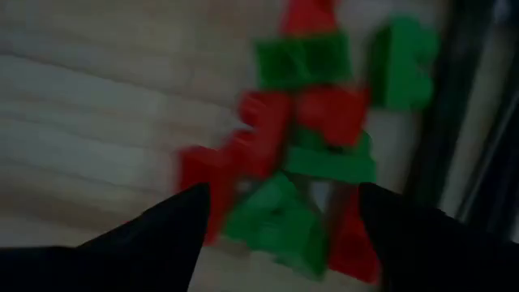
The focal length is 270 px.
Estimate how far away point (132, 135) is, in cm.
22.9
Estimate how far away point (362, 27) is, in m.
0.213
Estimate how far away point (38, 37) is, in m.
0.228
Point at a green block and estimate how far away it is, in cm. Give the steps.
Location: (406, 43)
Endpoints: (397, 109), (409, 17)
Size in pixels = √((409 - 397)² + (109 - 17)²) = 93 px
Actual size ≈ 6.3 cm
Distance = focal length · actual size / size in pixels = 270 · 6.3 / 93 = 18.3 cm
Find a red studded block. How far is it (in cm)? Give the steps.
Location: (332, 109)
Endpoints: (298, 112), (364, 119)
Size in pixels = √((364 - 298)² + (119 - 112)²) = 66 px
Actual size ≈ 4.6 cm
Distance = focal length · actual size / size in pixels = 270 · 4.6 / 66 = 18.8 cm
